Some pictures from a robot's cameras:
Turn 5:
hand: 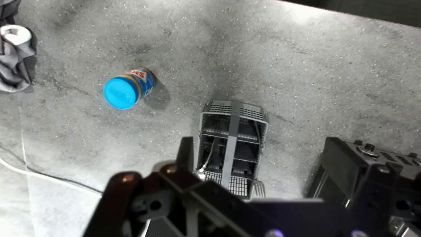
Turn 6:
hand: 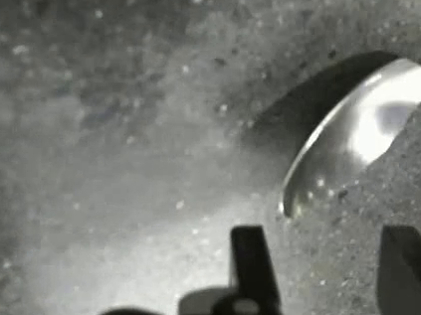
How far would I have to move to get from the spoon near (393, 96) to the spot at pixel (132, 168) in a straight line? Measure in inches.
About 3 inches apart.

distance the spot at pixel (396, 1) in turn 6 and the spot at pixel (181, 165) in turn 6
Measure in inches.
Estimated: 3 inches.

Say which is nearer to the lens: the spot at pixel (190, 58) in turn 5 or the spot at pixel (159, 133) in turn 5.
I'd say the spot at pixel (190, 58) in turn 5.

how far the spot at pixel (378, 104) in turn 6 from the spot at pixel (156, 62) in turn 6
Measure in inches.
I get 3 inches.

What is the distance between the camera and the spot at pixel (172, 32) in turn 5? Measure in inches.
The camera is 24 inches from the spot at pixel (172, 32) in turn 5.

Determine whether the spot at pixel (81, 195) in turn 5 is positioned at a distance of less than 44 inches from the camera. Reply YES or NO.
YES

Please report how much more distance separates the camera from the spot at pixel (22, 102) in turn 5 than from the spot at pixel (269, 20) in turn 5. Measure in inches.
7 inches, approximately.

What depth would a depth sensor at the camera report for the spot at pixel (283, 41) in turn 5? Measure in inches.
That's 23 inches.

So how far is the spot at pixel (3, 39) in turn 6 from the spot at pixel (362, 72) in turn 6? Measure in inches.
~4 inches

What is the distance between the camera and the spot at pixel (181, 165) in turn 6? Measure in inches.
8 inches from the camera.

